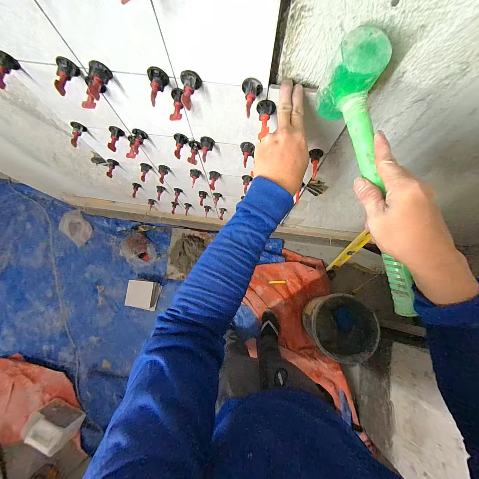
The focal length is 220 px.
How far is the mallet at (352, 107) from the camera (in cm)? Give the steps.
Endpoints: (370, 23), (396, 313)
Real size ≈ 38.8 cm
Apparent size = √((396 - 370)² + (313 - 23)²) = 291 px
Distance = focal length × real size / apparent size = 220 × 38.8 / 291 = 29.3 cm
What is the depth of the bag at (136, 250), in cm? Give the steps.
Endpoints: (119, 251), (155, 251)
Real size ≈ 22.9 cm
Apparent size = 155 - 119 = 36 px
Distance = focal length × real size / apparent size = 220 × 22.9 / 36 = 139.9 cm
